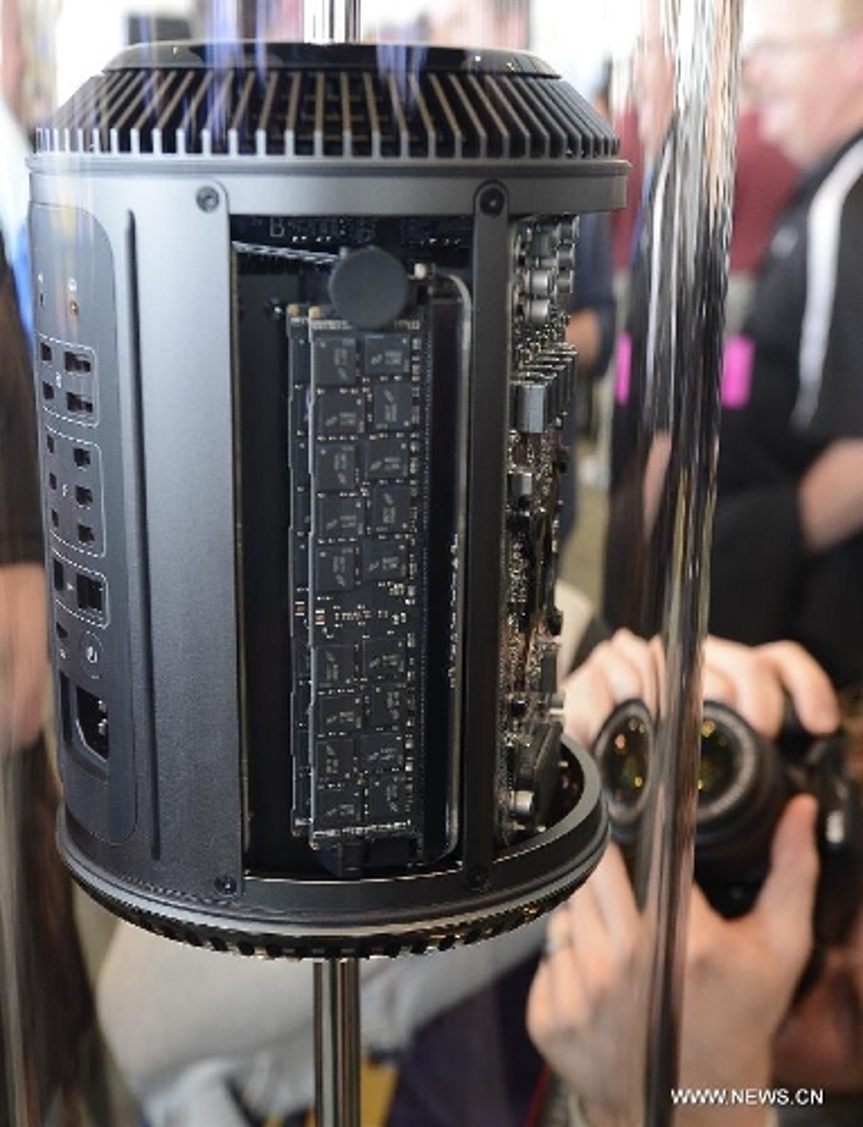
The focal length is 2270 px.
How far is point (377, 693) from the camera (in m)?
0.633
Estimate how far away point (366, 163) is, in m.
0.600
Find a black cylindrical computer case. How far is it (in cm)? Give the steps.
Position in the image: (316, 490)
Edge pixels: (309, 50), (323, 956)
Apparent span = sqrt((323 - 309)**2 + (956 - 50)**2) = 906 px
True span ~ 25.0 cm
Distance from the camera = focal length * true span / apparent span = 2270 * 25.0 / 906 = 62.6 cm
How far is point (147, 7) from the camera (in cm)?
66.8
